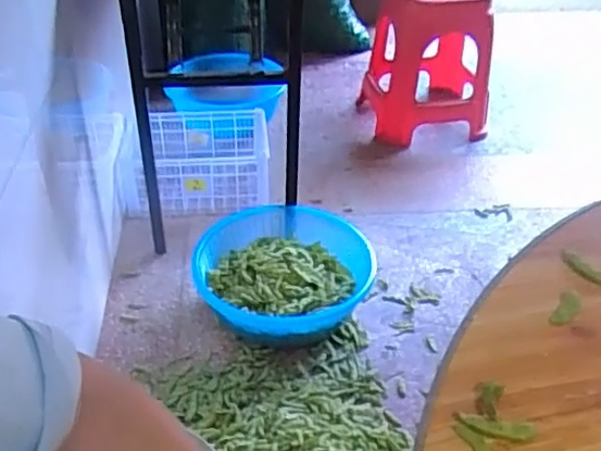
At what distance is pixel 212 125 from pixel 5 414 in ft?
6.155

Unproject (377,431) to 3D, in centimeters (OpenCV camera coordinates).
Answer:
(15.4, 41.5, 134.5)

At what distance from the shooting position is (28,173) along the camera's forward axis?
1903mm

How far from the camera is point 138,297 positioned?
1.688 metres

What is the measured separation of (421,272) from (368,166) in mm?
526

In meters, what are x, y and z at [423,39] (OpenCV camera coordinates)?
(0.402, -0.612, 2.279)

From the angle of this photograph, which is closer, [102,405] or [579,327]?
[102,405]

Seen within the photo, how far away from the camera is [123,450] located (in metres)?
0.356

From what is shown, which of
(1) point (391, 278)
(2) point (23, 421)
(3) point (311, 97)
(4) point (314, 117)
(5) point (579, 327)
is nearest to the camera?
(2) point (23, 421)

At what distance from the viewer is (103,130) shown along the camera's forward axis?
204.9 centimetres

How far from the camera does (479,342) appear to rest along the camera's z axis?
53.0 cm

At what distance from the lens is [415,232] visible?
76.04 inches

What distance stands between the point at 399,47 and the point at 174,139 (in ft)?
3.005

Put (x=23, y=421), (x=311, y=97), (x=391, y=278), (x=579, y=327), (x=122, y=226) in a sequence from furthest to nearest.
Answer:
(x=311, y=97) → (x=122, y=226) → (x=391, y=278) → (x=579, y=327) → (x=23, y=421)

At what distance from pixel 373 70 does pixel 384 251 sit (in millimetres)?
946

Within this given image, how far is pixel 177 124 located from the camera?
2.089 metres

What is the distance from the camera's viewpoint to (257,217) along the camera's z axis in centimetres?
172.5

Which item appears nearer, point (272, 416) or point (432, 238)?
point (272, 416)

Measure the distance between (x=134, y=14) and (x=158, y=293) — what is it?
2.213 feet

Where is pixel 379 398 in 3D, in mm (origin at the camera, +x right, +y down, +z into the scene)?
(169, 371, 1440)

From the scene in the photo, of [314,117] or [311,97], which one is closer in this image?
[314,117]

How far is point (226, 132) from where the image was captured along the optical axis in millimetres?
2177

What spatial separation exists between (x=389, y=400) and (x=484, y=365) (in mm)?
963
